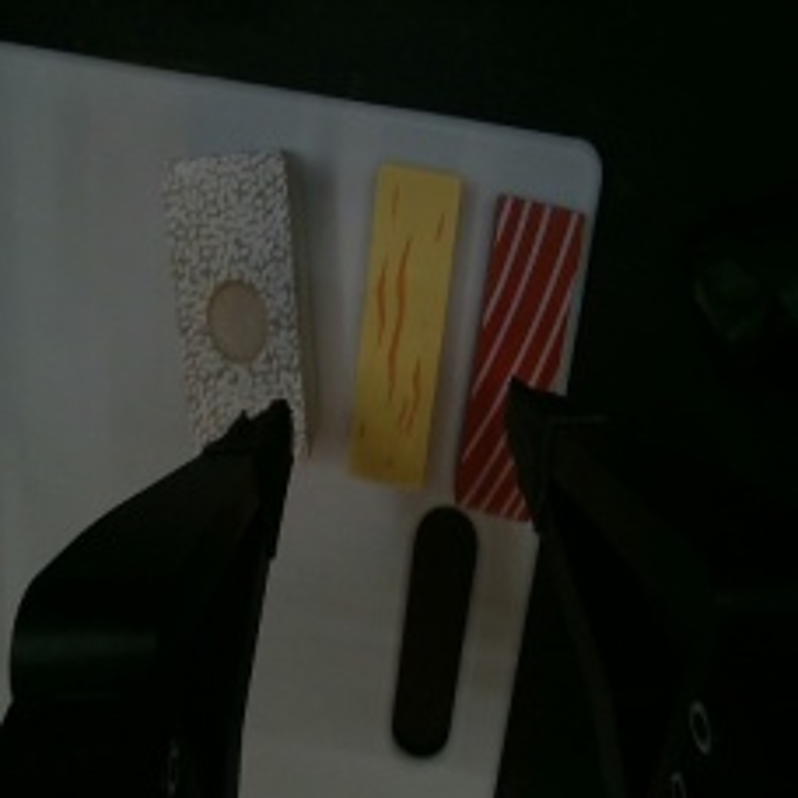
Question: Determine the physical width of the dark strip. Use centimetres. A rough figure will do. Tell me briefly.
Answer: roughly 2 centimeters

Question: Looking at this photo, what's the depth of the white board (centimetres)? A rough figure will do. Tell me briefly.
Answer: Estimated at 18 centimeters.

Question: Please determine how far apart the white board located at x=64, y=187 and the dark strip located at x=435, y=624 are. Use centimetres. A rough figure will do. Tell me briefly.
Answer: About 17 centimeters apart.

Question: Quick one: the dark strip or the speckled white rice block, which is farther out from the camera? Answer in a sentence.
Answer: I'd go with the dark strip.

